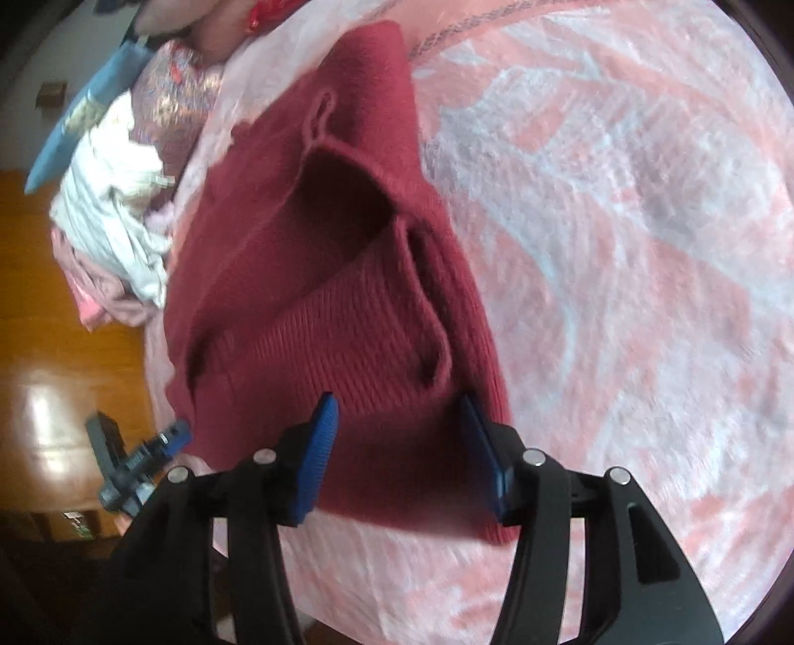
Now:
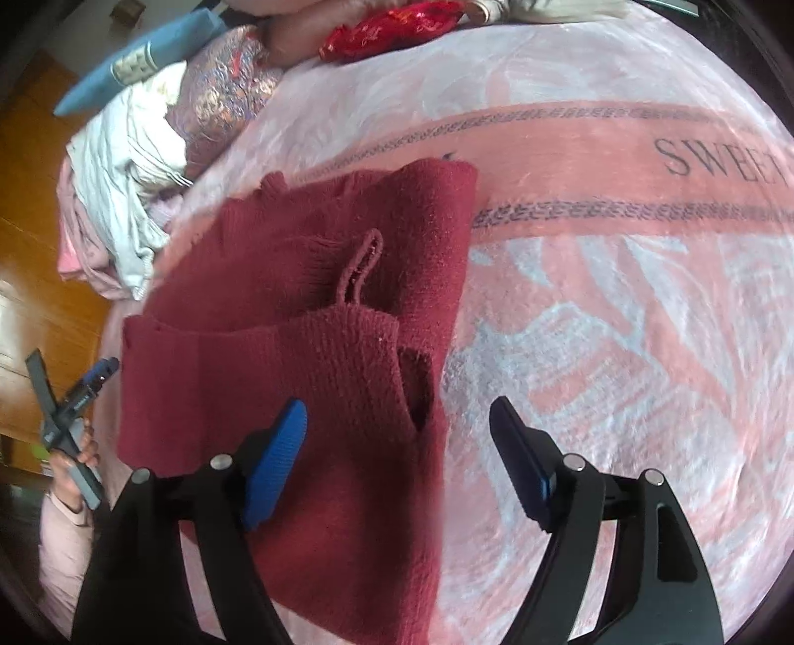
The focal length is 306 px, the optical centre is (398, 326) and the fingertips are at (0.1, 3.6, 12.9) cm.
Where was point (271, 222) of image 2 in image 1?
[246, 150]
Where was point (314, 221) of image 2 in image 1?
[279, 121]
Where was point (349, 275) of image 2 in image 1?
[311, 122]
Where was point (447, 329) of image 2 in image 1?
[413, 131]
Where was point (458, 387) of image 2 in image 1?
[443, 166]
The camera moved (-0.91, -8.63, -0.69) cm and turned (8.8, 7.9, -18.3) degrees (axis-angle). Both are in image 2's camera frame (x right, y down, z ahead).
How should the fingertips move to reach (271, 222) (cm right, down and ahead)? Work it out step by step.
In image 1: (246, 150)
Lens distortion: too large to triangulate
Depth by eye ≈ 26.9 cm
Right of the camera ≈ -12.5 cm
Down from the camera ≈ -10.2 cm
From the fingertips = (right, down, depth) − fingertips = (-12.5, -10.2, 26.9) − (0.1, 3.6, 12.9) = (-12.6, -13.8, 14.0) cm
Between the fingers? no
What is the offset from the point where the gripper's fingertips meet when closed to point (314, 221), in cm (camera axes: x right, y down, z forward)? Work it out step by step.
In image 1: (279, 121)
Lens distortion: too large to triangulate
Depth by eye ≈ 23.0 cm
Right of the camera ≈ -6.8 cm
Down from the camera ≈ -8.5 cm
From the fingertips = (right, down, depth) − fingertips = (-6.8, -8.5, 23.0) − (0.1, 3.6, 12.9) = (-6.9, -12.1, 10.1) cm
Between the fingers? no
